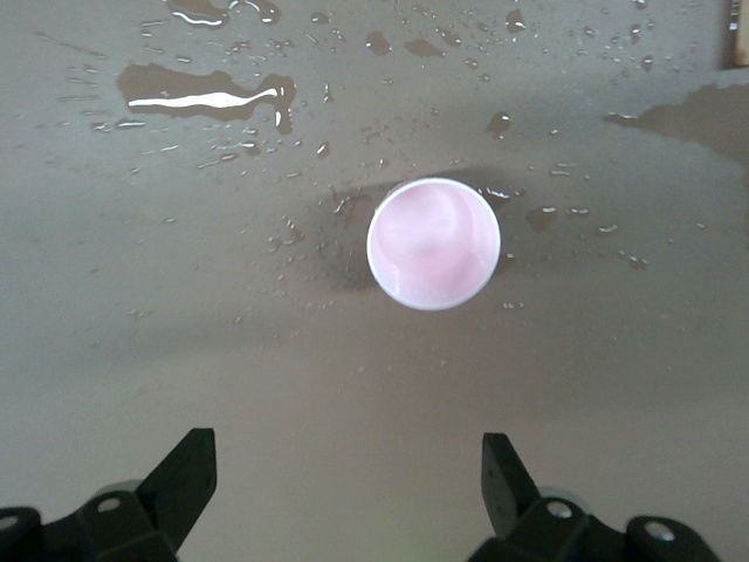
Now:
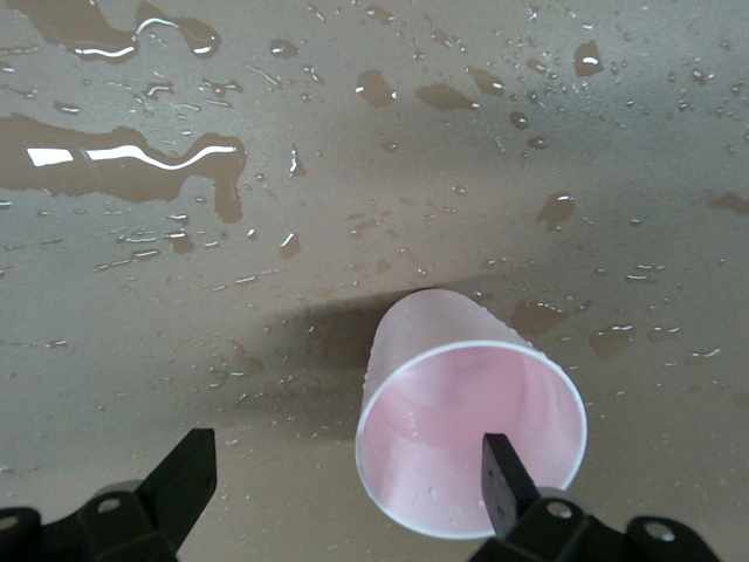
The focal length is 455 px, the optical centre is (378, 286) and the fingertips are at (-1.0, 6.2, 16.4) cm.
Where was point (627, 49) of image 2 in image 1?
[540, 14]
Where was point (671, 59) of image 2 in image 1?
[570, 20]
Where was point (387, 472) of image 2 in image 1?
[391, 278]
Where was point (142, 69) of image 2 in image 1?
[230, 33]
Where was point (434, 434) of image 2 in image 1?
[417, 269]
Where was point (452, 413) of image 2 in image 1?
[427, 261]
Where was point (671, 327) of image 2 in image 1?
[582, 208]
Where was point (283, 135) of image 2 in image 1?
[320, 75]
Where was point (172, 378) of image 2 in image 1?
[243, 246]
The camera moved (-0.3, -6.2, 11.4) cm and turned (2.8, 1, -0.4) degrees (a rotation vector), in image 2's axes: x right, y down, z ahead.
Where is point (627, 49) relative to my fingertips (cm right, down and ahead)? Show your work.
Same point in image 1: (540, 14)
Lens distortion: small
Without the rotation = (540, 14) rotated by (-2.8, -1, 0.4) degrees = (529, 46)
Disparity in x = 529 - 627 = -98 px
Pixels from centre = 529 - 378 = 151 px
Depth = (focal length * move right - pixels from centre * move ahead) / disparity = (455 * (-0.3) - 151 * 11.4) / (-98) = (-136.5 - 1721.4) / (-98) = -1857.9 / (-98) = 19.0 cm
Right of the camera ~ 10.6 cm
Down from the camera ~ -10.0 cm
Offset = (right, down, depth) - fingertips = (10.6, -10.0, 19.0) - (-1.0, 6.2, 16.4) = (11.6, -16.2, 2.6) cm
Between the fingers? no
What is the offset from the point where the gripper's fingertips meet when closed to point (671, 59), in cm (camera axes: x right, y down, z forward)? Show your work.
Same point in image 1: (570, 20)
Lens distortion: small
Without the rotation = (570, 20) rotated by (-2.8, -1, 0.4) degrees = (557, 52)
Disparity in x = 557 - 671 = -114 px
Pixels from centre = 557 - 378 = 179 px
Depth = (focal length * move right - pixels from centre * move ahead) / disparity = (455 * (-0.3) - 179 * 11.4) / (-114) = (-136.5 - 2040.6) / (-114) = -2177.1 / (-114) = 19.1 cm
Right of the camera = (x - centre x) * depth / focal length = (671 - 378) * 19.1 / 455 = 12.3 cm
Down from the camera = (y - centre y) * depth / focal length = (59 - 286) * 19.1 / 455 = -9.5 cm
Offset = (right, down, depth) - fingertips = (12.3, -9.5, 19.1) - (-1.0, 6.2, 16.4) = (13.3, -15.7, 2.7) cm
Between the fingers? no
